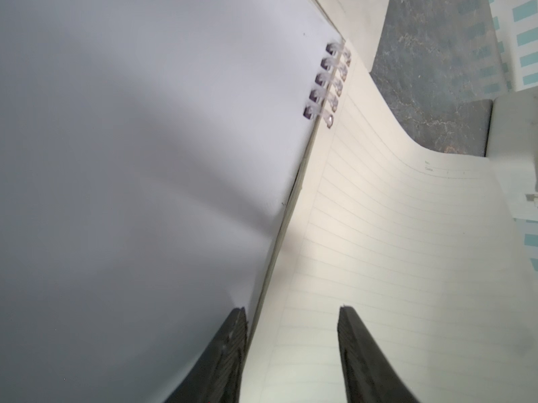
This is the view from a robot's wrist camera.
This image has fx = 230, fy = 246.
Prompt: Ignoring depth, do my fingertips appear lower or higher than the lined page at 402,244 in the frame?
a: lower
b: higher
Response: a

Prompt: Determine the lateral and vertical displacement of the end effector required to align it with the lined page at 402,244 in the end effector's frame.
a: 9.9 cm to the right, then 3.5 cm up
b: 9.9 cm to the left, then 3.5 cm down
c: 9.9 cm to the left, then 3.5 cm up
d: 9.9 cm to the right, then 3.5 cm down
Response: d

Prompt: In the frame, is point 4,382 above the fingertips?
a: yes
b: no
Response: b

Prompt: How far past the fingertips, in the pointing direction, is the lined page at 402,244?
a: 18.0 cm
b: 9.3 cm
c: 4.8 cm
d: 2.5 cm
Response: b

